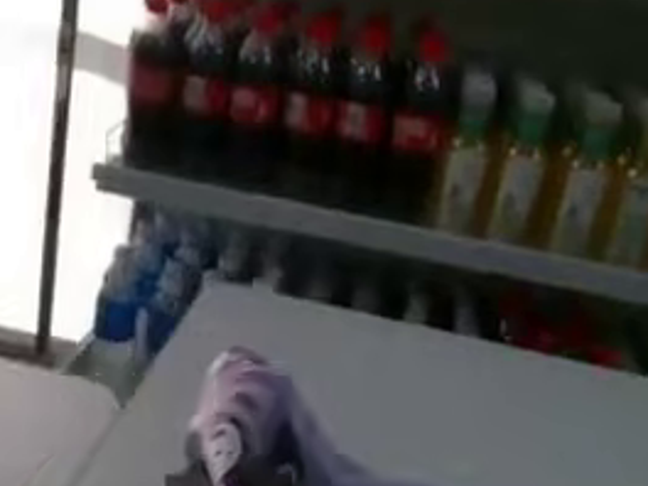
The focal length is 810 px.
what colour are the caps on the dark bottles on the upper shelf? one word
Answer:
Red
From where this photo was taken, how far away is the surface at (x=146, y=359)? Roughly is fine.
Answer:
1.17 meters
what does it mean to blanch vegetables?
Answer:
boil briefly, then chill in ice water
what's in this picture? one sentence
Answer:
A blurry, tilted view of shelves stocked with bottled drinks behind a plain pale surface, with a purple fabric-like item at the bottom.
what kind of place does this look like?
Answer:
a shop with drink shelves
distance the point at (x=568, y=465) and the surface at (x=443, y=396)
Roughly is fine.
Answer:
0.08 meters
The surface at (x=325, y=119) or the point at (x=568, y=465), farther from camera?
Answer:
The surface at (x=325, y=119)
